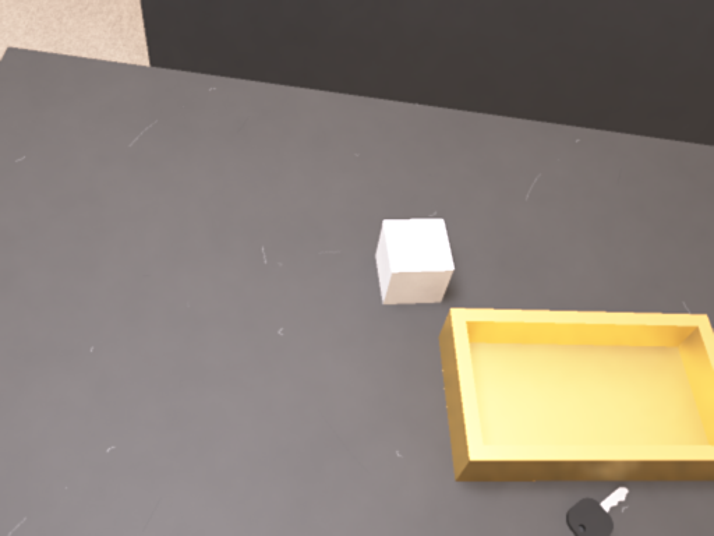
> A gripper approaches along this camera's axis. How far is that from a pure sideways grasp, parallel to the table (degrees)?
55 degrees
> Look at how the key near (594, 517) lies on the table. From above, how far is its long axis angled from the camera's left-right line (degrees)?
36 degrees
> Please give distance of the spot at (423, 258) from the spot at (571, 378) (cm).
11 centimetres
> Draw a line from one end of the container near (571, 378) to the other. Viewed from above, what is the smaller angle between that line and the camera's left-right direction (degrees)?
2 degrees
